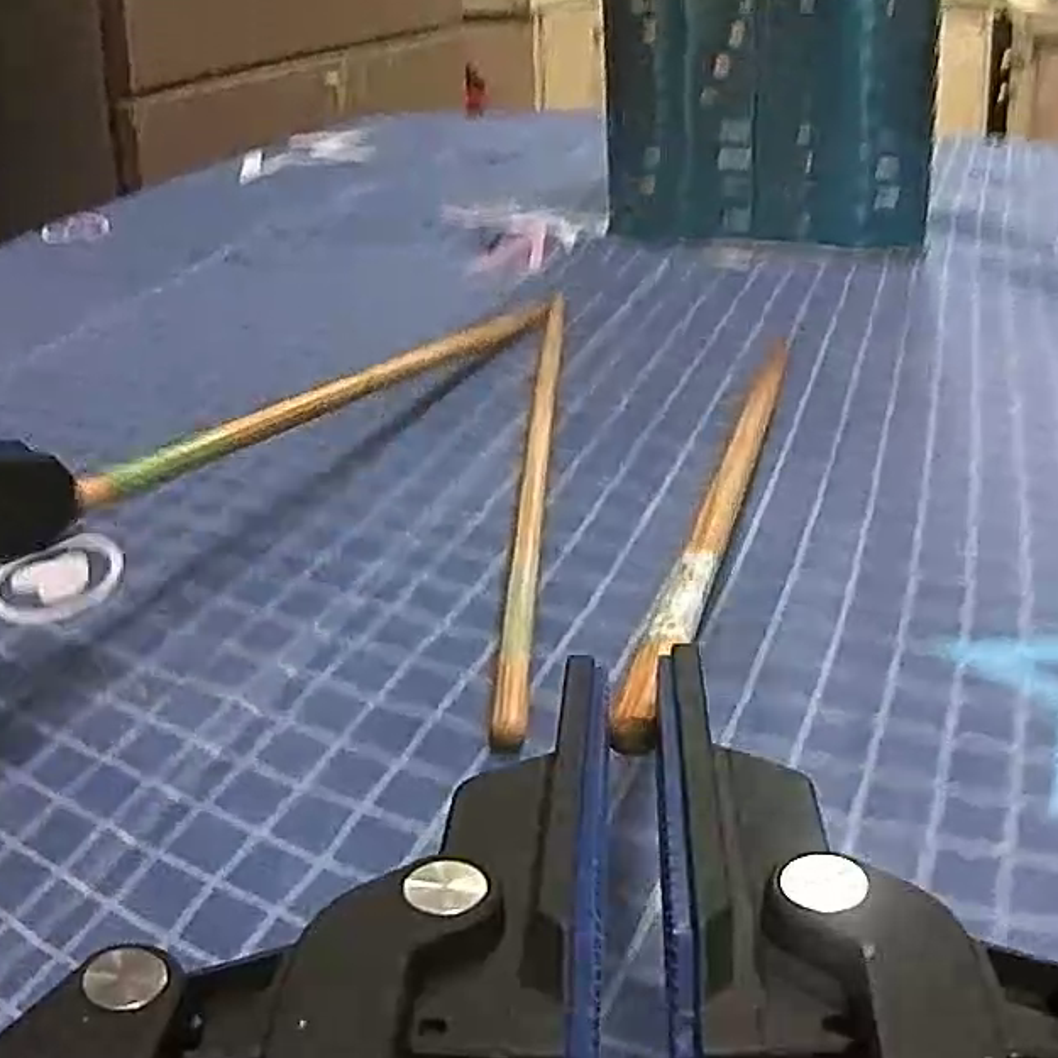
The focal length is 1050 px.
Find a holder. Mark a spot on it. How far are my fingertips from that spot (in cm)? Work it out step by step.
Where the fingertips would meet: pixel (632, 694), depth ≈ 12.9 cm
Holder: pixel (765, 93), depth ≈ 42.1 cm
Ahead = object depth - fingertip depth = 42.1 - 12.9 = 29.2 cm
Right of the fingertips ≈ 5.8 cm
Down from the fingertips ≈ -16.7 cm
Straight-line distance = √(ahead² + right² + down²) = √(29.2² + 5.8² + (-16.7)²) = 34.1 cm
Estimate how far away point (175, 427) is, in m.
0.299
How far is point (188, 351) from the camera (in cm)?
36.0
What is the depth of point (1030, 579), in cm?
21.9
